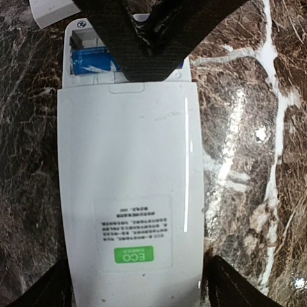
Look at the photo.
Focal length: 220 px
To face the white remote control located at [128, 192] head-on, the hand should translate 0 centimetres left and 4 centimetres up.
